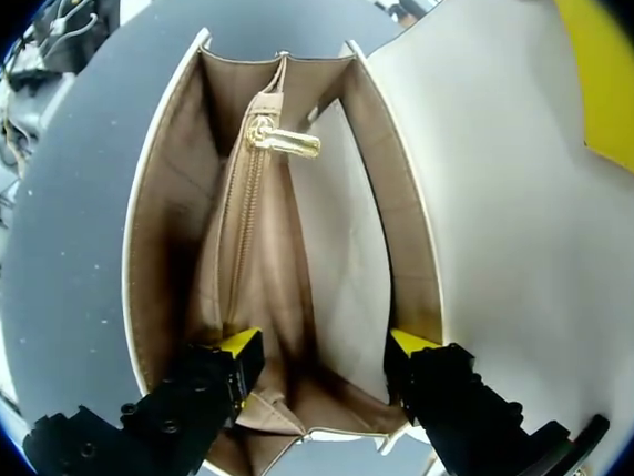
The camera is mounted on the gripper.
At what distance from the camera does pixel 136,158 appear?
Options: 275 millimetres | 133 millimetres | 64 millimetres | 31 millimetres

133 millimetres

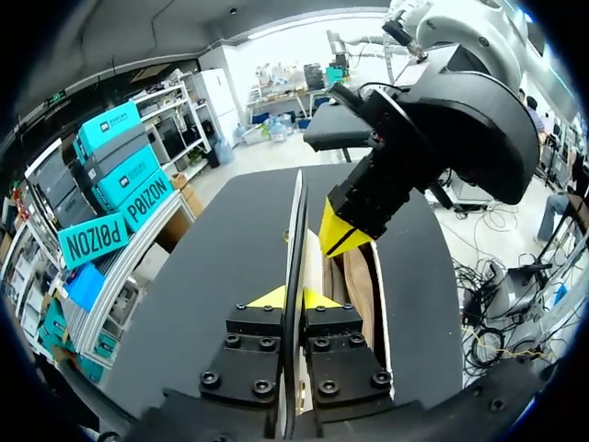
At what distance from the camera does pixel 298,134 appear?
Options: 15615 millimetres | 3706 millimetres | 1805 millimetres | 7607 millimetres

3706 millimetres

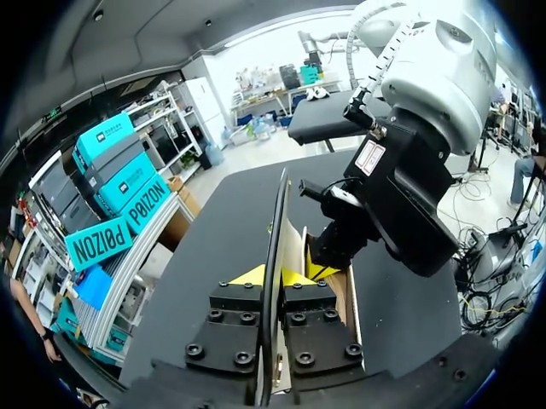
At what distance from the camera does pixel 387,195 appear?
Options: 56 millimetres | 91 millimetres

91 millimetres

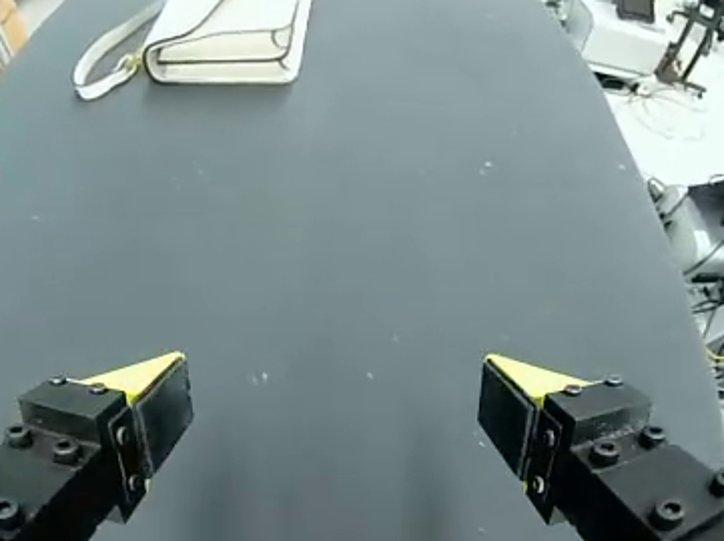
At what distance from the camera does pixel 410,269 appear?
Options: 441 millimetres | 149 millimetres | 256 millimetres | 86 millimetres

256 millimetres

